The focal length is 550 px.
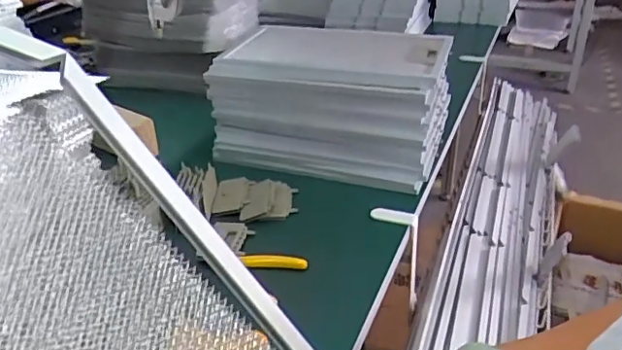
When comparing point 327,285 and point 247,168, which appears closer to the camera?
point 327,285

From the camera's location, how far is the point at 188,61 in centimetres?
109.9

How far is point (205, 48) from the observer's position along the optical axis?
1.090m

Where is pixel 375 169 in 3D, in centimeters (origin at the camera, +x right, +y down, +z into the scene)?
(9.5, -0.8, 81.3)

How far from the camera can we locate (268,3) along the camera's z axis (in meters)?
1.636

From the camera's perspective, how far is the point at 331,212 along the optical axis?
761 mm

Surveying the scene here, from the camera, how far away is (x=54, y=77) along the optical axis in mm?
751

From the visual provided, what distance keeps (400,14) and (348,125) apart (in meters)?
0.663

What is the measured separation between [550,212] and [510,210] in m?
0.090

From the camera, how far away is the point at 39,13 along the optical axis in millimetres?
1552

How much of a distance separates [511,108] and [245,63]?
819mm

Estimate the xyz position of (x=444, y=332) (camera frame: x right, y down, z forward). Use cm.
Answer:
(18.2, 21.5, 74.8)

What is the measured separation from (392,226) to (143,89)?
27.57 inches

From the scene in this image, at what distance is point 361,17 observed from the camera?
1335 mm

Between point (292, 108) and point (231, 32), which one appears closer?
point (292, 108)

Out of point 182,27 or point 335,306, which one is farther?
point 182,27

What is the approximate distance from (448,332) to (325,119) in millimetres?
344

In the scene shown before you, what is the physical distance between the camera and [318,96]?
30.93 inches

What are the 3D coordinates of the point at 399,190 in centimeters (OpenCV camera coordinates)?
(13.0, 2.2, 80.8)

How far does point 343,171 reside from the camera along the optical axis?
32.70 inches

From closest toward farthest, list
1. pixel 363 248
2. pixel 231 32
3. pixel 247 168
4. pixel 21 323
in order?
pixel 21 323 < pixel 363 248 < pixel 247 168 < pixel 231 32

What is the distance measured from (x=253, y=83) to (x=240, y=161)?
13.4 centimetres

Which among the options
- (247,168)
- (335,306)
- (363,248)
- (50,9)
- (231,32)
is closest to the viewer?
(335,306)
